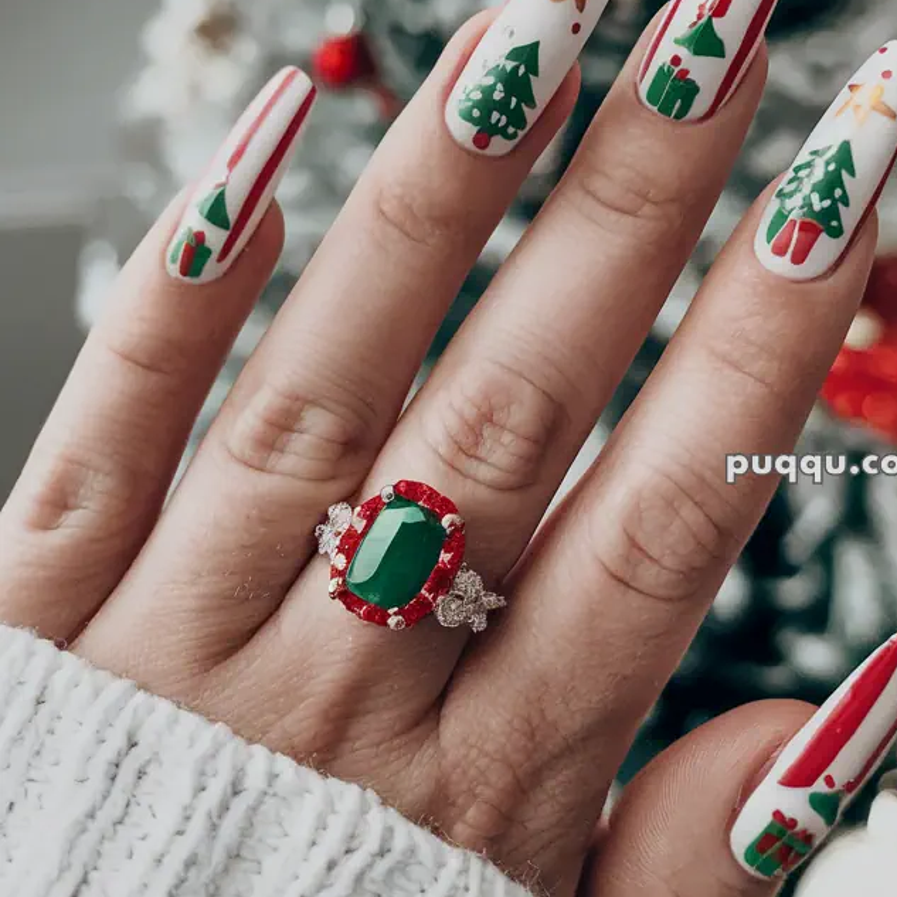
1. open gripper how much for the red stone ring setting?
That'd be about 1.8 cm.
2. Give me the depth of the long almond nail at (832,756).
Maybe 17.1 cm.
